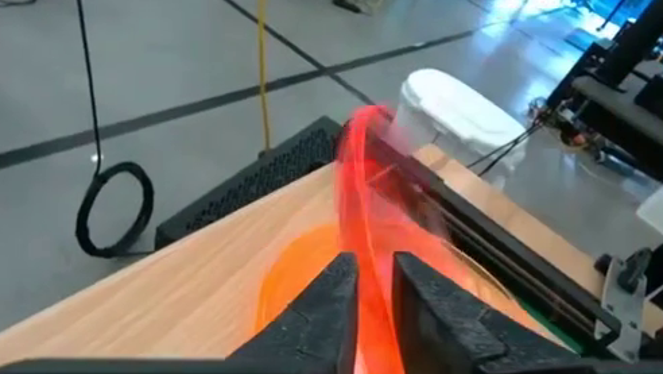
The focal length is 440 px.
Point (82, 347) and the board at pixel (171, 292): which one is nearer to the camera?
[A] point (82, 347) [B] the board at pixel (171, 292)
[A]
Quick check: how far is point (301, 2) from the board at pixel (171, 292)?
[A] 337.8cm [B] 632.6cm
[A]
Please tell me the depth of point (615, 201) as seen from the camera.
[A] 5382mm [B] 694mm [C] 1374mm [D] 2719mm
[D]
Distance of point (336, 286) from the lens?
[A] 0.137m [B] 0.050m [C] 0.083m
[C]
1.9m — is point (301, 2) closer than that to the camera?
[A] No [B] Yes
[A]
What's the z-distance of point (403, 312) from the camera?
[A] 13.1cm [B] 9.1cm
[B]
